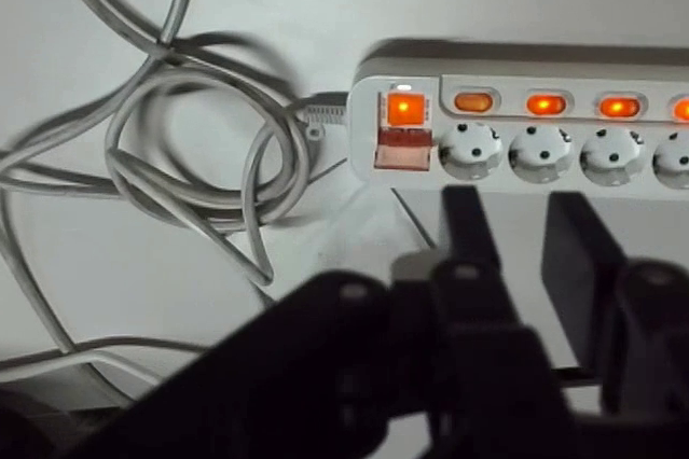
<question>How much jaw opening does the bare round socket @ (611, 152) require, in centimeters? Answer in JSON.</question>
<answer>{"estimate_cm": 3.7}</answer>
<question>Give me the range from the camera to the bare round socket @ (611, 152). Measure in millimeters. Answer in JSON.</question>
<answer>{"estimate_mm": 481}</answer>
